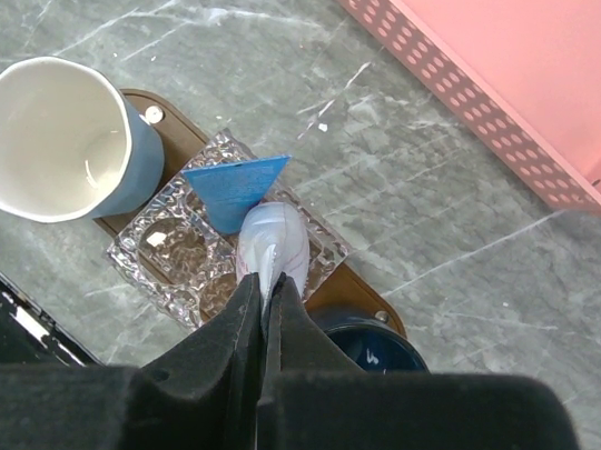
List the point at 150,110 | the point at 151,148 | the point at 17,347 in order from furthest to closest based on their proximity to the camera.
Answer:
the point at 17,347 → the point at 150,110 → the point at 151,148

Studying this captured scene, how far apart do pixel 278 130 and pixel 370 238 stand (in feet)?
0.364

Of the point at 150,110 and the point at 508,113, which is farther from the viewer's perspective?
the point at 150,110

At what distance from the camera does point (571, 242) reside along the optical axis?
0.391 metres

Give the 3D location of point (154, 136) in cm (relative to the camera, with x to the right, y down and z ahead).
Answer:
(-9.1, -5.5, 29.7)

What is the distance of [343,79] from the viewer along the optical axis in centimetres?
38.0

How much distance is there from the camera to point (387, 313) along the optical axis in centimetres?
35.5

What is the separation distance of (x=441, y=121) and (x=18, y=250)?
1.141 ft

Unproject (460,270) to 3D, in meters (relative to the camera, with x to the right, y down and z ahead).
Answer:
(0.127, 0.036, 0.387)

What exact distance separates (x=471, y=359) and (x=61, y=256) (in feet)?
1.098

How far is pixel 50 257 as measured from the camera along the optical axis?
1.220ft

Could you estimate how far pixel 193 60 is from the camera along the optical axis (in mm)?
374

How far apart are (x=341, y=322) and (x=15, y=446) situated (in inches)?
10.13

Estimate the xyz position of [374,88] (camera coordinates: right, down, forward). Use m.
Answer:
(0.058, -0.108, 0.381)

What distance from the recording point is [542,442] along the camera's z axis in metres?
0.031

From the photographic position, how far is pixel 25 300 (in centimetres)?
37.1

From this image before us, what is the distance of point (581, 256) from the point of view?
39.2cm

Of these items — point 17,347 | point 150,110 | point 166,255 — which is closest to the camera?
point 166,255

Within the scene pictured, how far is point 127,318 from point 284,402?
374mm

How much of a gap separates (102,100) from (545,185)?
0.307 meters

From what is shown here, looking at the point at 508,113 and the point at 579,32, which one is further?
the point at 579,32

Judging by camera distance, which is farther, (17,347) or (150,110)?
(17,347)

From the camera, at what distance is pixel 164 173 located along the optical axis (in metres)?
0.349
